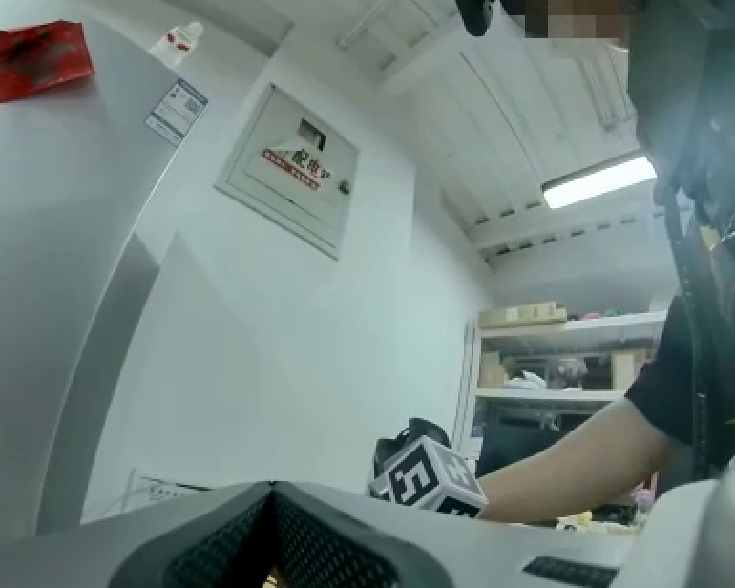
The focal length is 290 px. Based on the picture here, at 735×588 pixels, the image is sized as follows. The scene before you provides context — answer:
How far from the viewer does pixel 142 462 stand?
440 mm

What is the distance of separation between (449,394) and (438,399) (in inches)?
6.56

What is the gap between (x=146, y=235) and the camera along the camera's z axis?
0.556 metres

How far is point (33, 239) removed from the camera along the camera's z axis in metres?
0.184

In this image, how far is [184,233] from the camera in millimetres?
627

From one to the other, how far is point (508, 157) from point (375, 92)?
107.3cm

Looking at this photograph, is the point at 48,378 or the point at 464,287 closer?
the point at 48,378

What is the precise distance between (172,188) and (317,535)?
2.689ft

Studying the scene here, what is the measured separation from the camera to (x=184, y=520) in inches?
2.19

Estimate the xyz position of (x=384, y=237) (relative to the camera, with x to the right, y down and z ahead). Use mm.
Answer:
(75, -235, 1247)

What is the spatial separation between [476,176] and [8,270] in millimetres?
2542

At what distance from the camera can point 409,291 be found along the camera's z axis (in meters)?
1.700

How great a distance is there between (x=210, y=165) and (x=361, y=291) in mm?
655

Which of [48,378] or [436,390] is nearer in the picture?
[48,378]

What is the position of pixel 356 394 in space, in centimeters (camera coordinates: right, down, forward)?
(-2.9, 34.6, 97.4)

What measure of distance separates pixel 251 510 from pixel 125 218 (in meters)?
0.389

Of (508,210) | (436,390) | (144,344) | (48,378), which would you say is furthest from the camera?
(508,210)

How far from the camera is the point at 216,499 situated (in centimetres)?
7.3

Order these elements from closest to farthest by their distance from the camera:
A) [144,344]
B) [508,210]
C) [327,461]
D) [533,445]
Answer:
[144,344]
[327,461]
[533,445]
[508,210]

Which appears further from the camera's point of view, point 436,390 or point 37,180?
point 436,390

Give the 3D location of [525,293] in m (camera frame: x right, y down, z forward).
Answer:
(1.505, -0.036, 2.770)

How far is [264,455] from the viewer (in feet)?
2.222

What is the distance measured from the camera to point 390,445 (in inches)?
42.26
